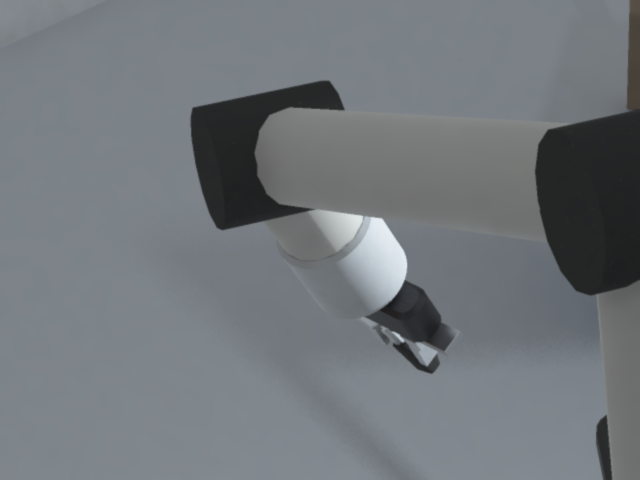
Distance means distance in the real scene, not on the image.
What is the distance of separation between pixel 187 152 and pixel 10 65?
0.61m

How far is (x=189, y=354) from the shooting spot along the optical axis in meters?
3.26

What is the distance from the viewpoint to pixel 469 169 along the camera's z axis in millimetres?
867

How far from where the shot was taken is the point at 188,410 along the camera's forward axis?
3123 millimetres

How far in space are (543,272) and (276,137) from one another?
241.7 centimetres

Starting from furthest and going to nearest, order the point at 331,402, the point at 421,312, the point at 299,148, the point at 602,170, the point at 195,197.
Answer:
1. the point at 195,197
2. the point at 331,402
3. the point at 421,312
4. the point at 299,148
5. the point at 602,170

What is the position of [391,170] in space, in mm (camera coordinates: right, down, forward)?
(35, -34, 922)

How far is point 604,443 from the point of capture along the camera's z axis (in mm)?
2265

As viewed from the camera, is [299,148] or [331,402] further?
[331,402]

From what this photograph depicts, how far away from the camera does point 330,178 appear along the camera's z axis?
0.97m

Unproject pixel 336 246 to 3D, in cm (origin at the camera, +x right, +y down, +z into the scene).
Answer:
(1.0, 0.4, 110.5)

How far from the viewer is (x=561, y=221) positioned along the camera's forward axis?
80.2 centimetres

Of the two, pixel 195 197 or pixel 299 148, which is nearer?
pixel 299 148

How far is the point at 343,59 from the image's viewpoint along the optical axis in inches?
163.40

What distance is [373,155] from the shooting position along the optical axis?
3.075 ft

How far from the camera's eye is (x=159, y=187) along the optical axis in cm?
373.8

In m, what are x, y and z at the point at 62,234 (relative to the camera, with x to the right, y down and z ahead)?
(-0.496, -0.011, 3.613)

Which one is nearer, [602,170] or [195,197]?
[602,170]

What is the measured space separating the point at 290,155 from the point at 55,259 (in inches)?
101.65

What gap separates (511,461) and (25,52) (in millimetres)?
1816

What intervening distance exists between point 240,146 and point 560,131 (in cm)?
29.4

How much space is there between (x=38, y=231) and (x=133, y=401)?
0.60 meters

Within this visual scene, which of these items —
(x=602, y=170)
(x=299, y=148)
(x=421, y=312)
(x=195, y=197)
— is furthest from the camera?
(x=195, y=197)
